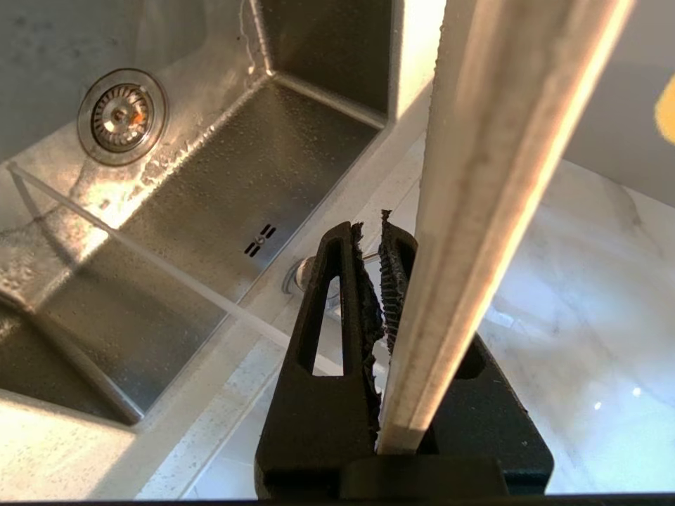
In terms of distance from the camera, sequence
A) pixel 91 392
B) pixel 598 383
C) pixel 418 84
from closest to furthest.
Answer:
pixel 91 392 < pixel 598 383 < pixel 418 84

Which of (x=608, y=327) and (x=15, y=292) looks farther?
(x=608, y=327)

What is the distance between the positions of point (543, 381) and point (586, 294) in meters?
0.139

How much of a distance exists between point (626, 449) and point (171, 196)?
636 millimetres

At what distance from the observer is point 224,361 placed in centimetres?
54.1

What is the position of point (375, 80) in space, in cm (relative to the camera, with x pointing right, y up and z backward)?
(4.8, 22.8, -60.0)

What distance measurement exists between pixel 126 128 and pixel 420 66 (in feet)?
1.266

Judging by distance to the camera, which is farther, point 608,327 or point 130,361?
point 608,327

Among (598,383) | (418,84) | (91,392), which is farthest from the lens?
(418,84)

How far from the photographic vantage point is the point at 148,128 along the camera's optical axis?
55.2 centimetres

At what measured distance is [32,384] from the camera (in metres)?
0.468

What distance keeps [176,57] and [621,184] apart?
657 mm

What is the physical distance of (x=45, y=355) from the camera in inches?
19.37

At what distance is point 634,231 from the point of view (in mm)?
657

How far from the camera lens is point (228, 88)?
2.075 feet

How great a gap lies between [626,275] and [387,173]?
14.21 inches

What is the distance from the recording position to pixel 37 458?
1.102 feet

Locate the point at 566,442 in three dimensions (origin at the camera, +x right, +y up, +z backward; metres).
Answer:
(0.269, -0.223, -0.536)

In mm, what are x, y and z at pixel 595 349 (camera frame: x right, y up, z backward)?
(328, -123, -582)

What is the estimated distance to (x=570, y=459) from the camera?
0.527 meters

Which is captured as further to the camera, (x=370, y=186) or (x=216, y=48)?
(x=370, y=186)

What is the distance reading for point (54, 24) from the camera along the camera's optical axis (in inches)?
15.82

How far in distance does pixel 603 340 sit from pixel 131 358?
579 mm
